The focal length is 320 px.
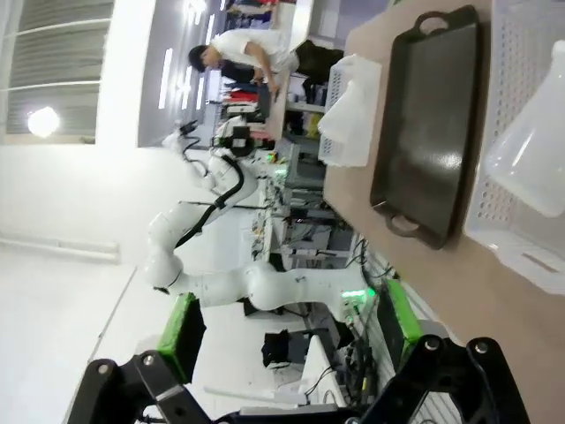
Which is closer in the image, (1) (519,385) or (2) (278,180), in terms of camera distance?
(1) (519,385)

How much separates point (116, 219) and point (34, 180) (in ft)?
5.313

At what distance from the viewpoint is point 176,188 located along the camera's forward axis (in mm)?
4416

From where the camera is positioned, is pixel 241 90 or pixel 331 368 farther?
pixel 241 90

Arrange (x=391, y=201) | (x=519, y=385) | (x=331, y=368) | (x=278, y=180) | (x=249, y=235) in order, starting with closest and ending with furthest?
(x=519, y=385), (x=391, y=201), (x=331, y=368), (x=278, y=180), (x=249, y=235)

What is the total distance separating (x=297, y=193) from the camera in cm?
281.2

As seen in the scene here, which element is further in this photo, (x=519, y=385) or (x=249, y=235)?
(x=249, y=235)

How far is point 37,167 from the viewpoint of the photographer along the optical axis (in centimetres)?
390.5

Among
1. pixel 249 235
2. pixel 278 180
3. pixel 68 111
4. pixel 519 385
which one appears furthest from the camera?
pixel 68 111

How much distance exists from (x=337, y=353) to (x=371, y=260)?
0.401 meters

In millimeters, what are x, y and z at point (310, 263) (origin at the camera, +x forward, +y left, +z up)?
(3059, -260, -416)

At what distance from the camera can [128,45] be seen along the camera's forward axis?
3.605 m

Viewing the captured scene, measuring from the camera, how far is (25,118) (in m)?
3.791

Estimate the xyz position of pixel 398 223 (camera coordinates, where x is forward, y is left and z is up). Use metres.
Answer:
(0.607, -0.229, -0.007)

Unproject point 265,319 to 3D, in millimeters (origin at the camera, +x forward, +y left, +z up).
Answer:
(3971, 233, -1268)

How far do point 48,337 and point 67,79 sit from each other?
3723 millimetres

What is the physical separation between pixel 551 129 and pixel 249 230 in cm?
277.9

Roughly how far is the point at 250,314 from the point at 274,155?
6.747 feet

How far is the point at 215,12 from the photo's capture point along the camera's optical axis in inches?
229.12

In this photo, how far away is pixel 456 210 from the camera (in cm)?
44.3

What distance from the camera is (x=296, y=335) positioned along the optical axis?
3.067 metres

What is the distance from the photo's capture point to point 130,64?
371.2cm

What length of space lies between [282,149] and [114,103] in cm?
280.9
